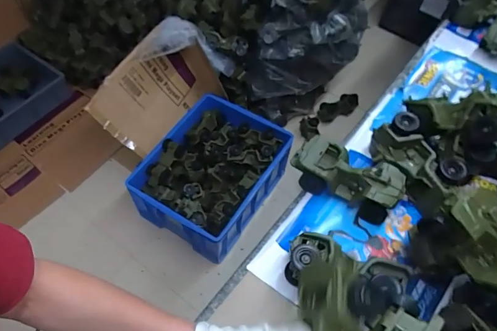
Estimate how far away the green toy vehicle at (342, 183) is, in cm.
61.6
